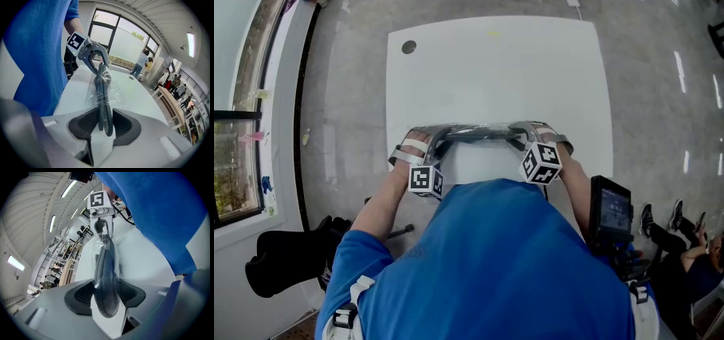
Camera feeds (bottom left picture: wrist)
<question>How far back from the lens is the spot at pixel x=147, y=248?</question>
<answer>14.2 centimetres</answer>
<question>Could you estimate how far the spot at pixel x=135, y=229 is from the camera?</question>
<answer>21.2 centimetres</answer>
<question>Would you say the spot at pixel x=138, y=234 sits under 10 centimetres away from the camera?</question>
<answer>No</answer>
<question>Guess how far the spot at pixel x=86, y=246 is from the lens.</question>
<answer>61.2 centimetres</answer>
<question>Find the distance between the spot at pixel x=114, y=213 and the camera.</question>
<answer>17.0 centimetres</answer>
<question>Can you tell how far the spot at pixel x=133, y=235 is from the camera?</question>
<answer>20.9 centimetres</answer>
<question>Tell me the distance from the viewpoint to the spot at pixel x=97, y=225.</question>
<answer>21.0 centimetres</answer>
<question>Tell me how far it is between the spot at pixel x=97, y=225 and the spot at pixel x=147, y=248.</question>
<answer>22.9 centimetres</answer>
